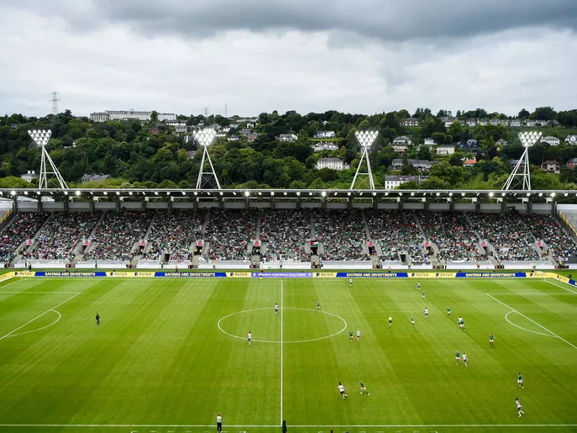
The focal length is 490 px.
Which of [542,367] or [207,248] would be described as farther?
[207,248]

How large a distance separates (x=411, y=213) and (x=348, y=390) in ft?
172

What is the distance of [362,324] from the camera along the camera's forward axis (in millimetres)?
41967

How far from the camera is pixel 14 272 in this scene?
60.1m

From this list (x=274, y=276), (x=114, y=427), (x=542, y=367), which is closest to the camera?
(x=114, y=427)

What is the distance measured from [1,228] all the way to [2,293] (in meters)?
25.5

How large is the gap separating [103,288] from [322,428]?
37551mm

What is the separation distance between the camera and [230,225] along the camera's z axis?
244 feet

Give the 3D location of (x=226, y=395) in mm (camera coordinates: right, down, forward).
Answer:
(-3664, 10540, 28488)

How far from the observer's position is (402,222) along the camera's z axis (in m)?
75.6

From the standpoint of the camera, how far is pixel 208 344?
36786 millimetres

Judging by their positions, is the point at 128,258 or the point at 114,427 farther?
the point at 128,258

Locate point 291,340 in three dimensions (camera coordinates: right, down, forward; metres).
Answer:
(0.26, 9.65, 37.93)

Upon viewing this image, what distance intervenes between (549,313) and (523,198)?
3465 cm

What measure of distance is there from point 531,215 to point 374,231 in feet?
84.2

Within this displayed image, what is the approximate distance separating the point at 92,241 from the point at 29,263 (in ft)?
29.4

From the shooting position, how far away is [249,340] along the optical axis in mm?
36714

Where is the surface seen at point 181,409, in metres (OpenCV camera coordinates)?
(-5.91, 10.70, 26.72)

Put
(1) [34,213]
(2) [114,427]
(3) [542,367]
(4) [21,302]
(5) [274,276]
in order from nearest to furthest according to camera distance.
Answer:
(2) [114,427], (3) [542,367], (4) [21,302], (5) [274,276], (1) [34,213]

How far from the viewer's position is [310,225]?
7480cm

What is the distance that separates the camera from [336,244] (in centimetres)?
7065

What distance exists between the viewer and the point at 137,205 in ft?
258
